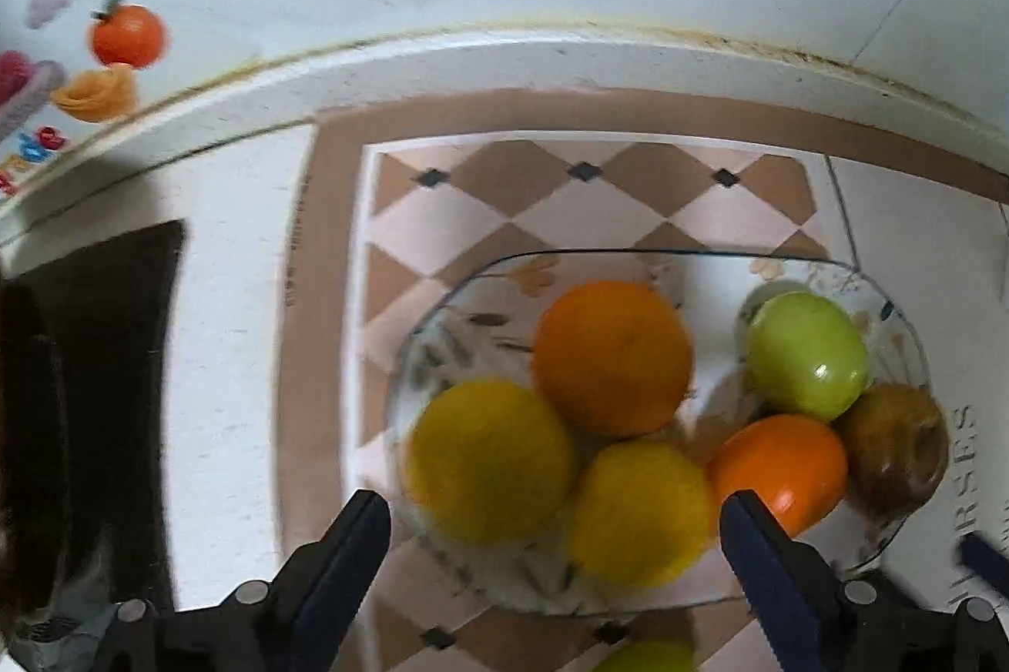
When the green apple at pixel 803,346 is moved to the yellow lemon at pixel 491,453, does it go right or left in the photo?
left
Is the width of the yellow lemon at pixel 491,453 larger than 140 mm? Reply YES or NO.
NO
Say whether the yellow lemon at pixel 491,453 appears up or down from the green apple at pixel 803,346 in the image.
down
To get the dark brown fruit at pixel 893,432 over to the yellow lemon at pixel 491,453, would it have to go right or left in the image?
left
